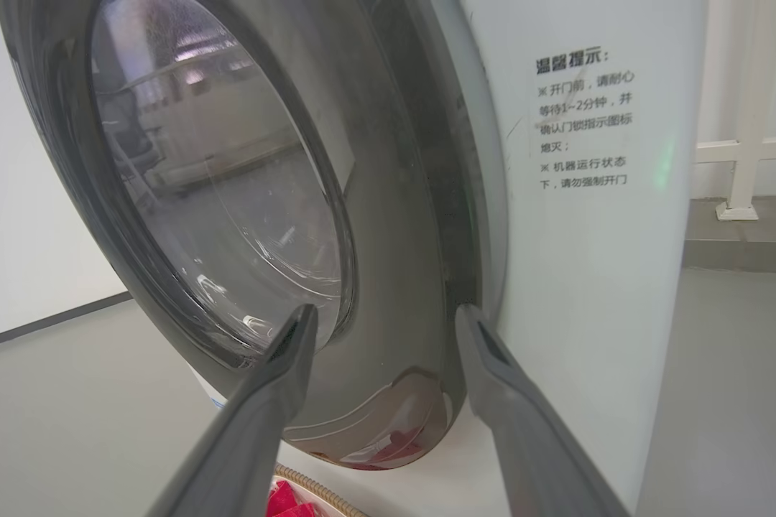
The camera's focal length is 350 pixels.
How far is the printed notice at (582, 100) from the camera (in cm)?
12.3
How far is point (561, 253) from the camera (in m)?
0.16
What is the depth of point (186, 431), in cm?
78.7
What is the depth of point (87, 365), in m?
1.22
